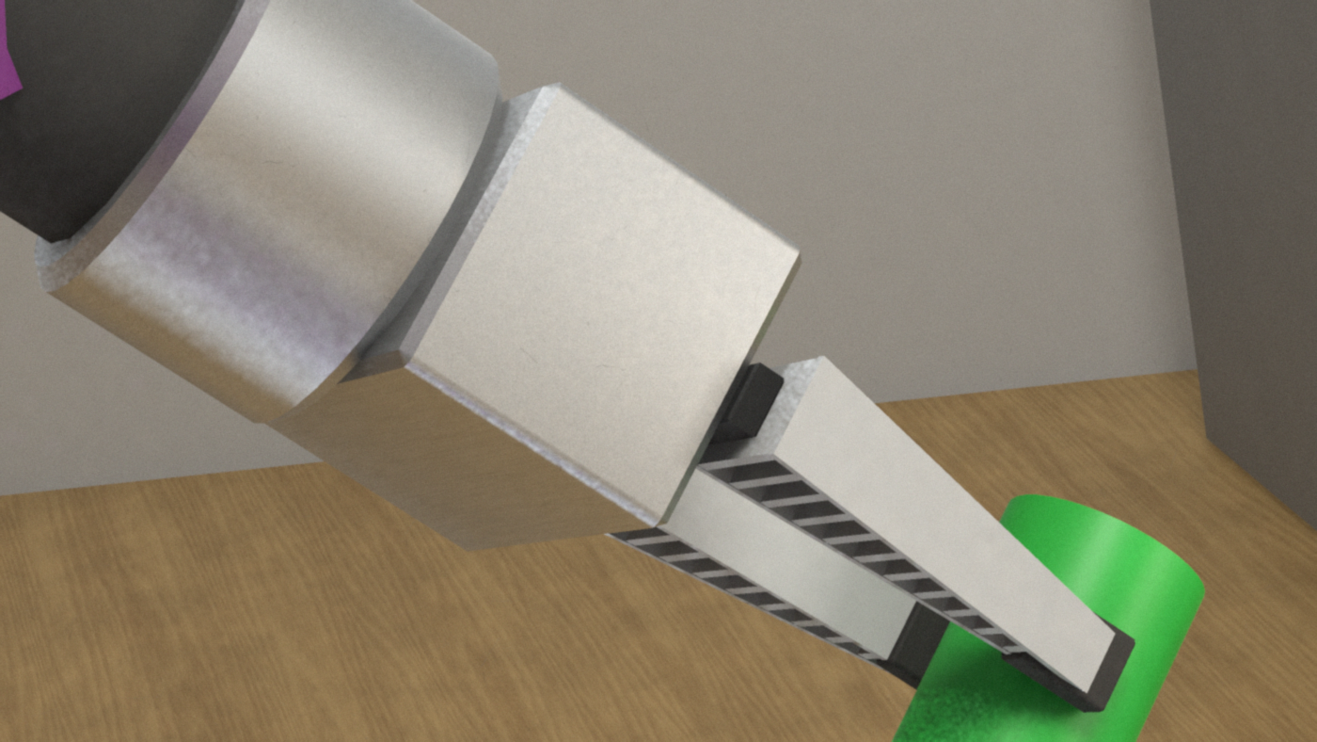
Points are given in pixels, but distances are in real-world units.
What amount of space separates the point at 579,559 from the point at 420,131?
2.211m

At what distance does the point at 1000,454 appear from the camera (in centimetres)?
287.4

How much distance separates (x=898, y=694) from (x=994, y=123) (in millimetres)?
542

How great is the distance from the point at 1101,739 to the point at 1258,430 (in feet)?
6.747

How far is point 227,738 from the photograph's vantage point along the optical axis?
104.56 inches

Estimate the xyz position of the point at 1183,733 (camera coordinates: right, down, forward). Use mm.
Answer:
(327, 226, 2428)

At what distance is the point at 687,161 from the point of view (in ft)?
9.673

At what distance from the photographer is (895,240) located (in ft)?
9.681

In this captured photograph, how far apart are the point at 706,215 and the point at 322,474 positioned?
2.444 m

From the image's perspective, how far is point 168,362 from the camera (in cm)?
64.2

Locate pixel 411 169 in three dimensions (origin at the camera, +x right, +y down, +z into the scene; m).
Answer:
(-0.040, -0.032, 0.623)

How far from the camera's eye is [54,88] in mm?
612

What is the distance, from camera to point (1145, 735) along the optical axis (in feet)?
7.987

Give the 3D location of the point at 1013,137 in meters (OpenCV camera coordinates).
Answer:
(0.265, -0.174, 2.906)

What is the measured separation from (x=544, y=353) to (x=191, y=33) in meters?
0.076

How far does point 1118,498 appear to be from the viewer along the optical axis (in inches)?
108.94

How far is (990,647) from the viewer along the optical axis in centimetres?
69.1

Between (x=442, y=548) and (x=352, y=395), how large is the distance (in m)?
2.252
